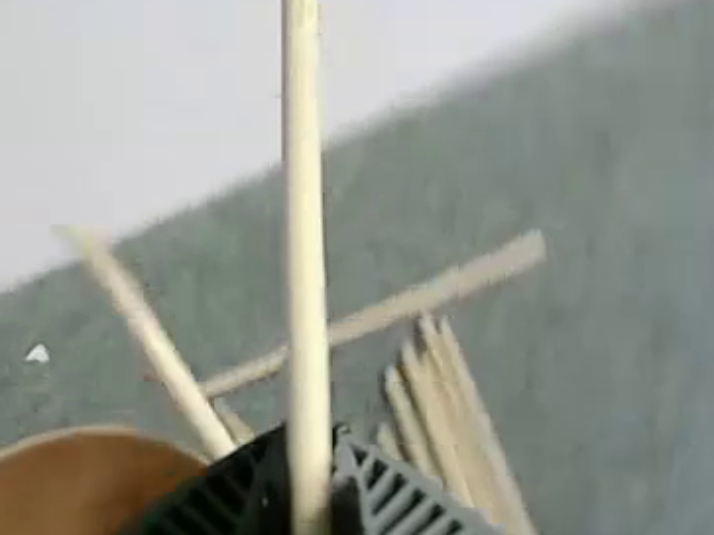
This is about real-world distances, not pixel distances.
the point at (69,185) → the point at (10,246) length: 4cm
the point at (288,484) depth value: 12cm
the point at (610,427) z distance from camera: 37cm
est. distance the point at (610,427) to the point at (89,164): 27cm
the point at (69,185) distance from lens: 43cm
the point at (10,246) vs the point at (396,502) farther: the point at (10,246)
